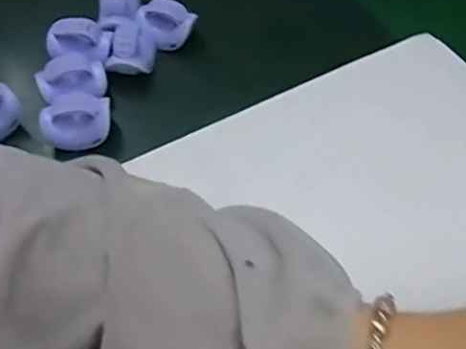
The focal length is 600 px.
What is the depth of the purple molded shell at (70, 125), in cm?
36.7
